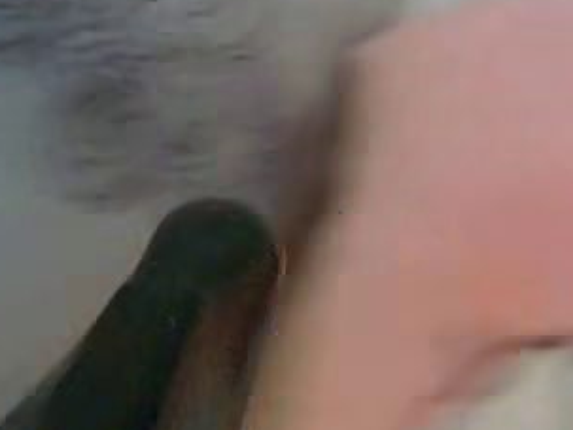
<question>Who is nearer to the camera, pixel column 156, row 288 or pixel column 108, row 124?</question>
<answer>pixel column 156, row 288</answer>
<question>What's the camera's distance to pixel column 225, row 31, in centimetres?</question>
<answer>30.9 cm</answer>
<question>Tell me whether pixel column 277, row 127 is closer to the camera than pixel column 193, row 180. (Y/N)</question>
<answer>N</answer>
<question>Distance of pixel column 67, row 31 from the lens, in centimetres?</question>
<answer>23.5 cm</answer>
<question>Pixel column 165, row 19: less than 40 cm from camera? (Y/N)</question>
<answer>Y</answer>
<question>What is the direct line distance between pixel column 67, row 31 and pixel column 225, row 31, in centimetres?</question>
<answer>8.6 cm</answer>
